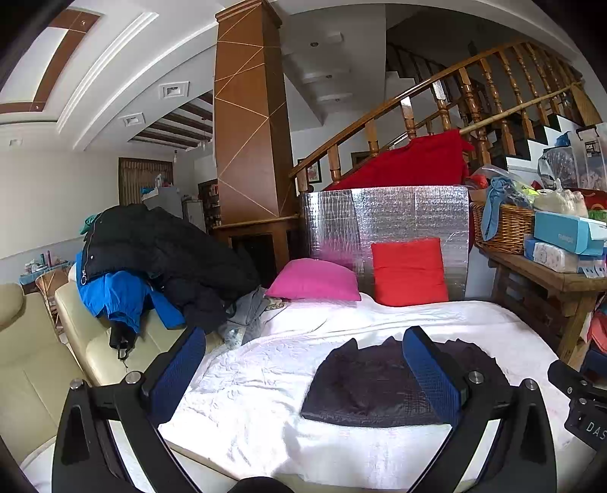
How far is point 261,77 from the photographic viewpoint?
105.4 centimetres

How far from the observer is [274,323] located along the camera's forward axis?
3.169 feet

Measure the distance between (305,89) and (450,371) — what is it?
4111 mm

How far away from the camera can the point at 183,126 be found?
11.401 feet

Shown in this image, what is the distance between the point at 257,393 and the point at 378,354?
375 millimetres

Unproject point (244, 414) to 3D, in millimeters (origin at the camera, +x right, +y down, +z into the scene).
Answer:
(-146, 394, 489)

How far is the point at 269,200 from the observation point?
1212 millimetres

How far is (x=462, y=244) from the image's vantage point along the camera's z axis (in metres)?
1.108

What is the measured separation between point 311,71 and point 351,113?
1888mm

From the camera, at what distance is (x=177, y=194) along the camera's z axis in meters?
4.306

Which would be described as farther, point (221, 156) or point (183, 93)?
point (183, 93)

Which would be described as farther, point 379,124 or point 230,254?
point 379,124

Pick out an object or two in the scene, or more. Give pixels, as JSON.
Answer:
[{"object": "cream sofa", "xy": [42, 364]}]

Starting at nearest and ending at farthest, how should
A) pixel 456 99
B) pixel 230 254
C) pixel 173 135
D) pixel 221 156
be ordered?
pixel 230 254
pixel 221 156
pixel 456 99
pixel 173 135

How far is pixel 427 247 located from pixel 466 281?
0.373m

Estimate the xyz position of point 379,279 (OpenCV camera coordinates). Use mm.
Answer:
(402, 101, 1171)

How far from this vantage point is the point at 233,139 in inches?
46.82

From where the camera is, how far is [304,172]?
4.574 ft
